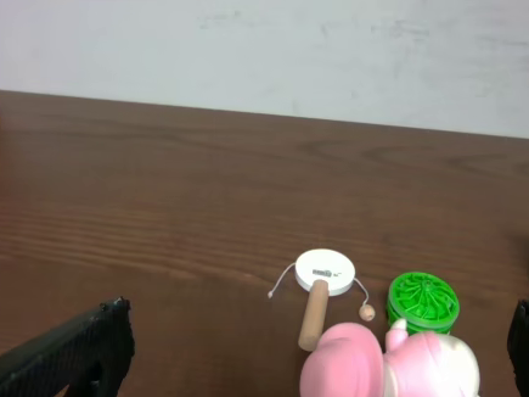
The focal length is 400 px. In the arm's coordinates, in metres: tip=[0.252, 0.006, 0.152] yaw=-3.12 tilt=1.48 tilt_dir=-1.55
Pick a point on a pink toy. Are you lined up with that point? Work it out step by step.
Pink toy: pixel (425, 369)
Spot straight below the gripper: below the picture
Gap right in the picture: about 0.074 m
Gap up in the picture: about 0.072 m
Picture right, in the arm's axes = (cos(yaw), sin(yaw)) = (cos(-3.12), sin(-3.12)) = (-1.000, -0.022)
Picture up, in the arm's axes = (-sin(yaw), cos(yaw)) = (0.022, -1.000)
Move = gap right * picture right + gap up * picture up = 0.074 * (-1.000, -0.022) + 0.072 * (0.022, -1.000) = (-0.072, -0.074) m
New position = tip + move = (0.252, 0.006) + (-0.072, -0.074) = (0.180, -0.068) m
Length of the move = sqrt((-0.072)^2 + (-0.074)^2) = 0.103 m
Lined up (within 0.02 m)? 0.103 >= 0.02, so no
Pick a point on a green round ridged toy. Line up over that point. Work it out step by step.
Green round ridged toy: pixel (422, 297)
Spot straight below the gripper: below the picture
Gap right in the picture: about 0.091 m
Gap up in the picture: about 0.141 m
Picture right, in the arm's axes = (cos(yaw), sin(yaw)) = (cos(-3.12), sin(-3.12)) = (-1.000, -0.022)
Picture up, in the arm's axes = (-sin(yaw), cos(yaw)) = (0.022, -1.000)
Move = gap right * picture right + gap up * picture up = 0.091 * (-1.000, -0.022) + 0.141 * (0.022, -1.000) = (-0.088, -0.143) m
New position = tip + move = (0.252, 0.006) + (-0.088, -0.143) = (0.164, -0.137) m
Length of the move = sqrt((-0.088)^2 + (-0.143)^2) = 0.168 m
Lined up to begin with (within 0.02 m)? 0.168 >= 0.02, so no
